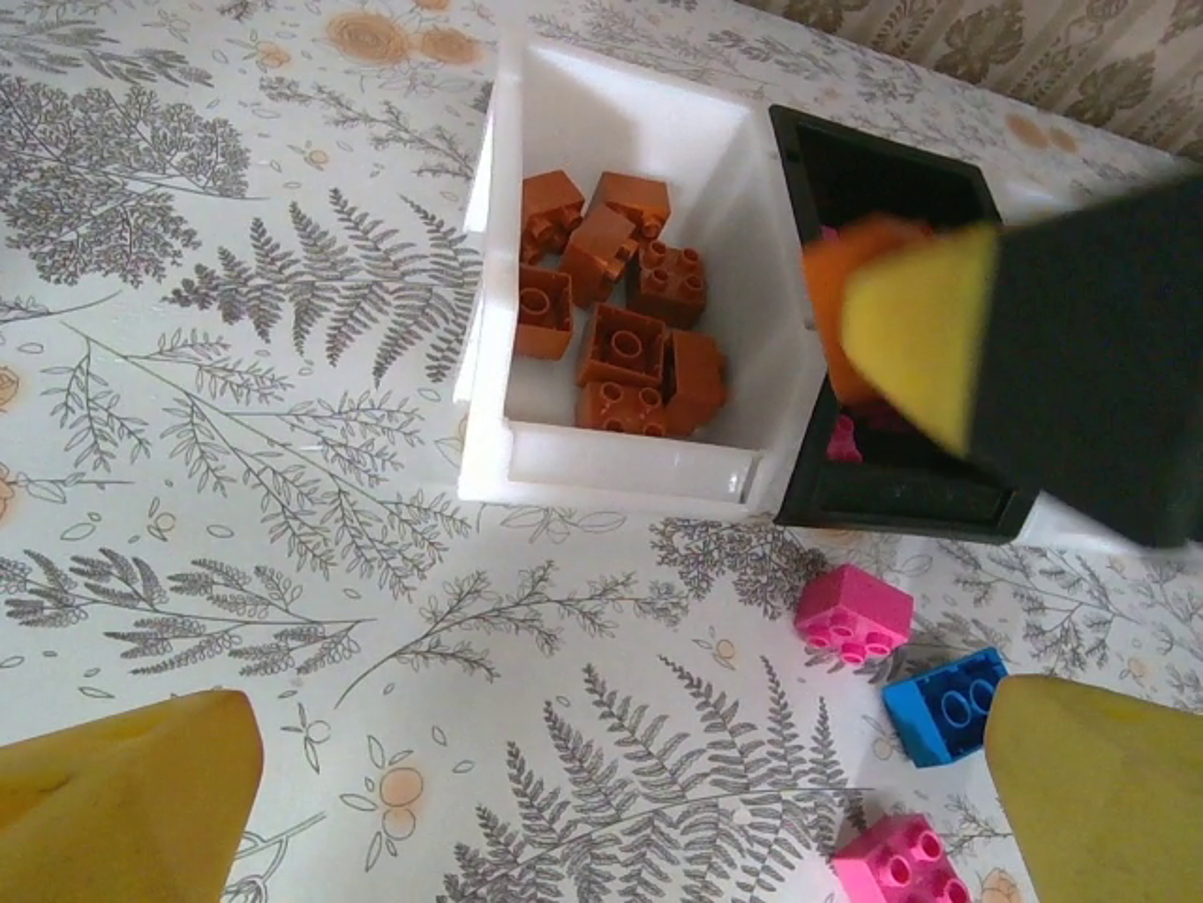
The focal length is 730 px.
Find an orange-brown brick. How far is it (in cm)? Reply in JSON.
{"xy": [608, 405], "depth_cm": 28.6}
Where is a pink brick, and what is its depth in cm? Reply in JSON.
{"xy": [854, 616], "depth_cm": 27.1}
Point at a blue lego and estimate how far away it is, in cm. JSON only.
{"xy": [937, 710], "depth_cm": 27.5}
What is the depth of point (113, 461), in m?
0.238
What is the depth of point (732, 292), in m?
0.314
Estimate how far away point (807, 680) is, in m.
0.287
